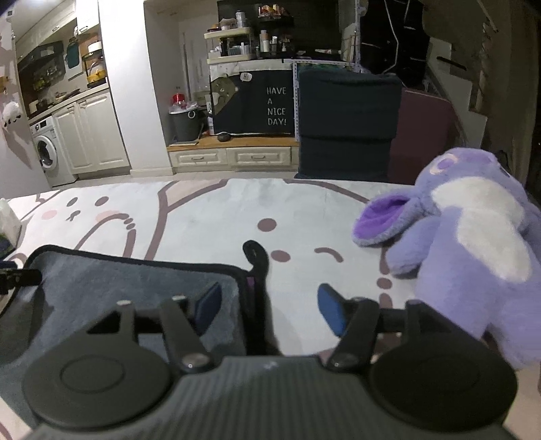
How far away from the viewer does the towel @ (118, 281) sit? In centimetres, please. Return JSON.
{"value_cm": 19.4}
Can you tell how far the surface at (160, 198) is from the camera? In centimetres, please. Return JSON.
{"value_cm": 30.7}
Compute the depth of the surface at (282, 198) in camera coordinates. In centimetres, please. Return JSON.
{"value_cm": 29.2}
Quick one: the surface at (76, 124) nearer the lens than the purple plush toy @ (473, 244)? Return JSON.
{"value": false}
